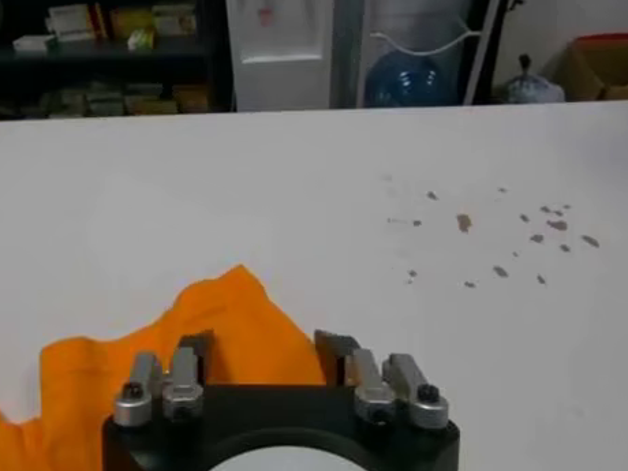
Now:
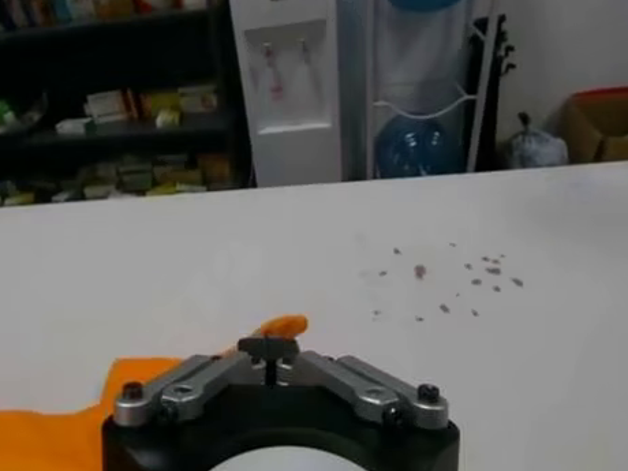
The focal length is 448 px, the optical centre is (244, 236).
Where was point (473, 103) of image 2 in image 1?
[475, 40]
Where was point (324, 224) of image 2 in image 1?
[336, 158]
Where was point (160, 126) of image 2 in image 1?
[132, 48]
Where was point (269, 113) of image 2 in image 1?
[255, 40]
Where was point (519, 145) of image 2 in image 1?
[516, 91]
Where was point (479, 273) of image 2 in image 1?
[540, 228]
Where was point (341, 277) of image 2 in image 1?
[363, 226]
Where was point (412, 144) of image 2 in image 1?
[406, 83]
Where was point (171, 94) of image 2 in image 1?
[145, 13]
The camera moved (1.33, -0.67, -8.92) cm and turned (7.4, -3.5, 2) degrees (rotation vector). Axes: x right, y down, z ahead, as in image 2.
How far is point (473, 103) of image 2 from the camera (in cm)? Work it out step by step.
In image 1: (475, 40)
Lens distortion: small
Without the rotation = (475, 40) rotated by (-7.4, 3.5, -2) degrees = (493, 92)
Shift in x = 493 - 473 = 20 px
Pixels from centre = 493 - 244 = 249 px
Depth = (focal length * move right - pixels from centre * move ahead) / shift = (448 * 1.33 - 249 * (-8.92)) / 20 = (595.84 - (-2221.08)) / 20 = 2816.92 / 20 = 140.8 cm
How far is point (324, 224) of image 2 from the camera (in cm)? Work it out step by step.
In image 1: (336, 158)
Lens distortion: small
Without the rotation = (336, 158) rotated by (-7.4, 3.5, -2) degrees = (362, 212)
Shift in x = 362 - 324 = 38 px
Pixels from centre = 362 - 244 = 118 px
Depth = (focal length * move right - pixels from centre * move ahead) / shift = (448 * 1.33 - 118 * (-8.92)) / 38 = (595.84 - (-1052.56)) / 38 = 1648.4 / 38 = 43.4 cm
